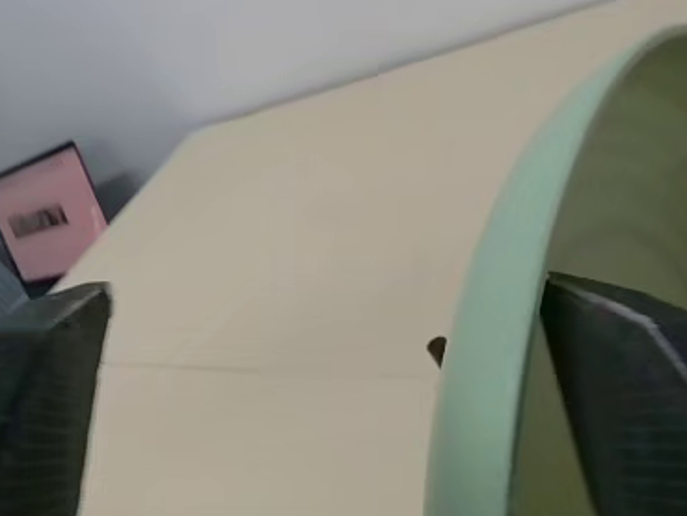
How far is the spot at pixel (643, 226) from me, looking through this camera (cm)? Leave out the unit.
18.1
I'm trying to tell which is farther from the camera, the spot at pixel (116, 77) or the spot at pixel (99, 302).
spot at pixel (116, 77)
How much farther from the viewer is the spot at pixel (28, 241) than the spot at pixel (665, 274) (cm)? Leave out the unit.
90.1
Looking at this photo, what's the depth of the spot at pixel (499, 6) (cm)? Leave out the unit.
68.0
